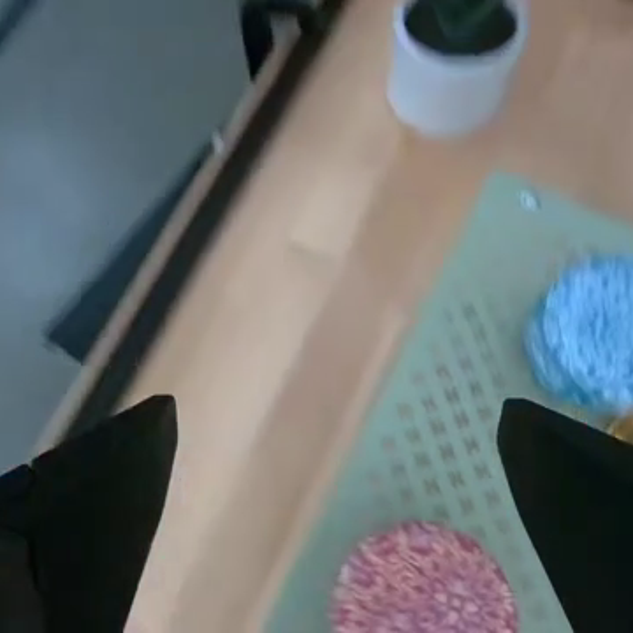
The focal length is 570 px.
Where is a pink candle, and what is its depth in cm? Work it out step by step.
Pixel: (422, 577)
Edge pixels: (338, 576), (505, 576)
Span in the image = 505 − 338 = 167 px
Real span ≈ 5.8 cm
Depth = focal length × real span ÷ span in the image = 570 × 5.8 ÷ 167 = 19.8 cm
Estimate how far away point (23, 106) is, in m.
1.621
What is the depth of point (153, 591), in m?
0.364
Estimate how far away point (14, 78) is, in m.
1.660
